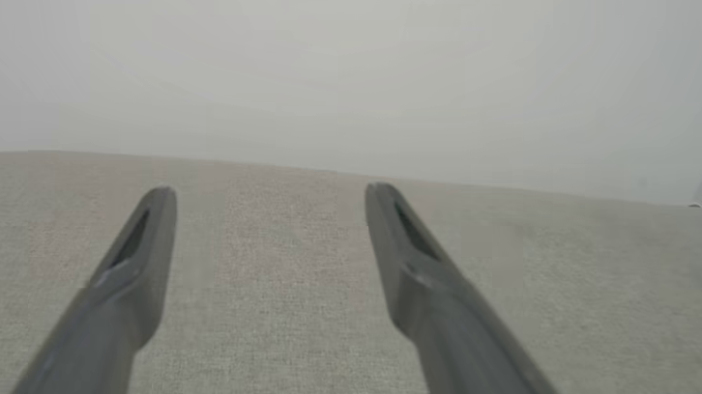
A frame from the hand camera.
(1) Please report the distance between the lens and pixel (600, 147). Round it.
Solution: Approximately 76cm.
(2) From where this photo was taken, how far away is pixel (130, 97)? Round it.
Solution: Approximately 56cm.
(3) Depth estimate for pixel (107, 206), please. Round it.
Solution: Approximately 38cm.
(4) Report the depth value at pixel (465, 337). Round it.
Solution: Approximately 7cm.
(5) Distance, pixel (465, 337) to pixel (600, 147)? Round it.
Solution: Approximately 77cm.
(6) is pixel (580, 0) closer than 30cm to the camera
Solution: No.
